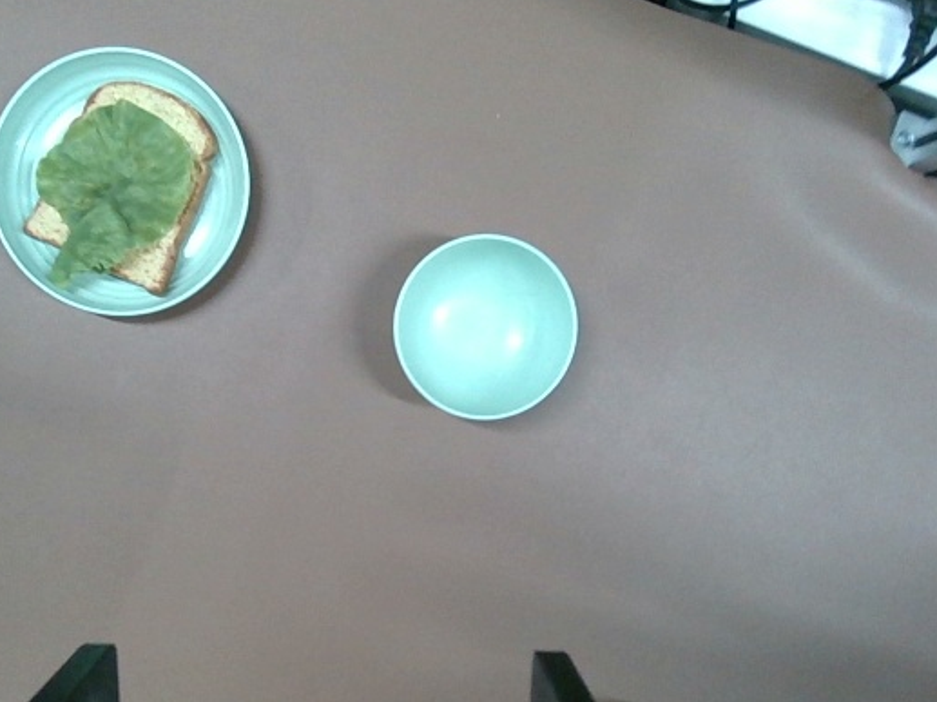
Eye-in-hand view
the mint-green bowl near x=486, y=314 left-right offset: Right 0.102 m.
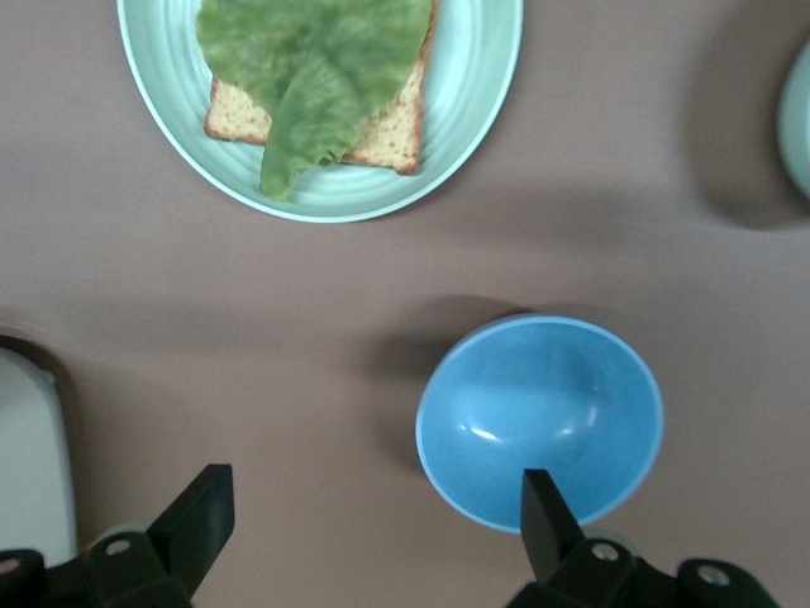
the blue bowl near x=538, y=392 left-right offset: Right 0.094 m.
